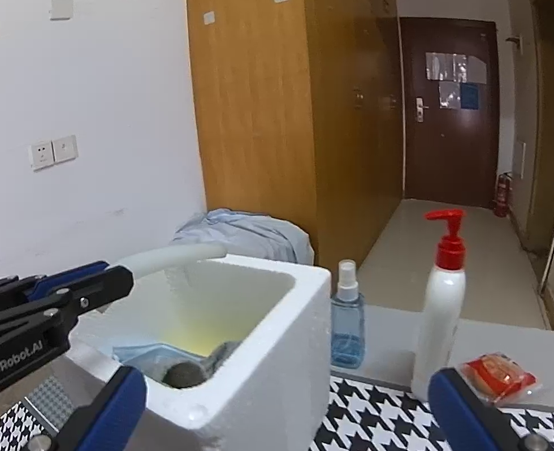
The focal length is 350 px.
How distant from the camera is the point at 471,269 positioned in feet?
6.881

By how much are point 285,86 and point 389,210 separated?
1.991 m

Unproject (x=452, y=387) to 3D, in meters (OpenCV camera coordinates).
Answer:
(0.053, 0.047, 0.086)

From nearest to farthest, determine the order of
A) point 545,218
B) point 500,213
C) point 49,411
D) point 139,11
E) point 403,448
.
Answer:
point 403,448, point 49,411, point 139,11, point 545,218, point 500,213

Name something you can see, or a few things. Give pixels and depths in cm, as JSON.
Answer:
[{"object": "red packet", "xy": [498, 375], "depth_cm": 29.6}, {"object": "spray bottle", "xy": [346, 321], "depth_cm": 36.7}, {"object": "pump bottle", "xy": [441, 316], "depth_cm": 28.1}]

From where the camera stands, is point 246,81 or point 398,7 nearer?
point 246,81

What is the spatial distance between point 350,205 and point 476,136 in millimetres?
2237

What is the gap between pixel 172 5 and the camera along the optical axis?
1.326 m

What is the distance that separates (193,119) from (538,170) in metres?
2.376

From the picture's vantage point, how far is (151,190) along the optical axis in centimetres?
140.2

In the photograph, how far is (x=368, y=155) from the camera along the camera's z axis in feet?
7.155

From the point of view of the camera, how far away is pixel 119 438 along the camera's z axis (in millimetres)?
78

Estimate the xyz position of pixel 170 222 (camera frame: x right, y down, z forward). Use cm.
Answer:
(-48.0, -2.3, 151.8)

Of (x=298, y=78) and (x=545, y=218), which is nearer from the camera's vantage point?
(x=298, y=78)

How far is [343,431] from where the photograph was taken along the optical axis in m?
0.290

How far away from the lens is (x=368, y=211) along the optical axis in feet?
7.498

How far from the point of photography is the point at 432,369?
29.8cm

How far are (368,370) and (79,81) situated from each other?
124.7cm
